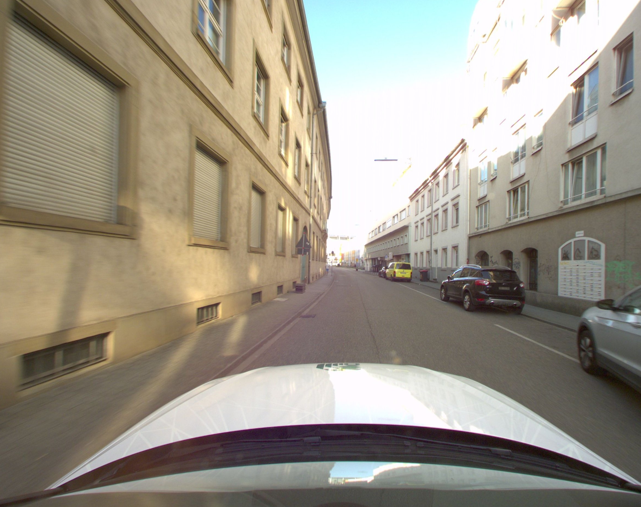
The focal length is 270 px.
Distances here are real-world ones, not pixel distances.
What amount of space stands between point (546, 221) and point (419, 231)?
63.4 ft

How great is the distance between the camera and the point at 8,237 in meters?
2.82

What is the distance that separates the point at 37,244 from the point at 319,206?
2257cm

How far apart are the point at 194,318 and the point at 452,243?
1873 cm

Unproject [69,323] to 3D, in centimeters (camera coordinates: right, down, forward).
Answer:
(-301, 84, 334)

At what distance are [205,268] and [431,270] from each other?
73.0 ft

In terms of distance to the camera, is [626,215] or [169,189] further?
[626,215]

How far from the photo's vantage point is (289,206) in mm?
13404

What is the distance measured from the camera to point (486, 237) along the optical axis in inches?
570

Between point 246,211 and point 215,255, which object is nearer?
point 215,255

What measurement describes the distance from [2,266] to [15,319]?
1.74 feet

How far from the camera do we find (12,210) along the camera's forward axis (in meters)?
2.82

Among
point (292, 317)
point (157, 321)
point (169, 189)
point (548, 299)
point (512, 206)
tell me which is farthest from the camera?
point (512, 206)

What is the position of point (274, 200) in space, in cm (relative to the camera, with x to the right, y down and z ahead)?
(-185, -214, 1104)

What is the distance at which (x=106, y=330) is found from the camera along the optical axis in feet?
12.5

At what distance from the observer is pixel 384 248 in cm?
4591

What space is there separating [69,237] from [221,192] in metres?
3.97

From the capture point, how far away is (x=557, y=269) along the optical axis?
360 inches

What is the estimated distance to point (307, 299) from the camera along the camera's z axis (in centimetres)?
1103

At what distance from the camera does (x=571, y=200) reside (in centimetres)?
871

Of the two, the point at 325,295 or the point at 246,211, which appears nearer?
the point at 246,211

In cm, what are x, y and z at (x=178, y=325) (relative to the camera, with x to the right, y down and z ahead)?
(-270, 136, 516)

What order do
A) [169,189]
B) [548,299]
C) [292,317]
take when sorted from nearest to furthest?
1. [169,189]
2. [292,317]
3. [548,299]
